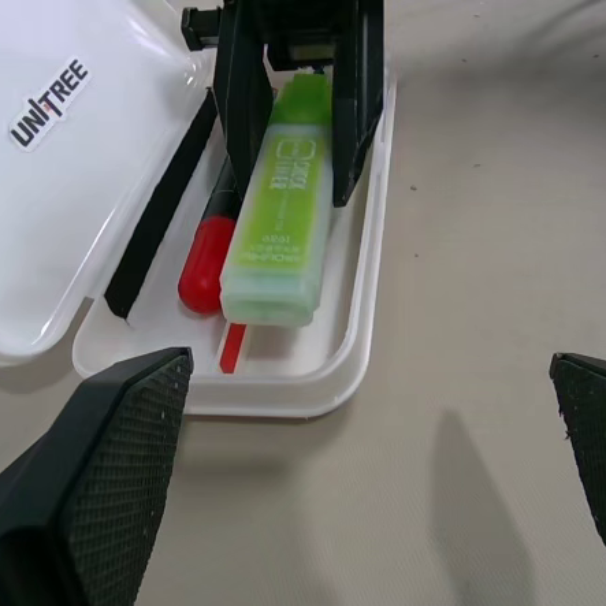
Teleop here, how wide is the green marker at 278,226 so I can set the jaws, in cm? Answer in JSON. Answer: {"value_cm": 2.5}
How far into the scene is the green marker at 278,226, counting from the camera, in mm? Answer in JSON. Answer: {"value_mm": 149}
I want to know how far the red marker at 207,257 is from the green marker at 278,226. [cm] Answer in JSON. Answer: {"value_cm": 3.3}
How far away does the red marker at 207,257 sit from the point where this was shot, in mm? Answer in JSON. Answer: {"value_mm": 169}
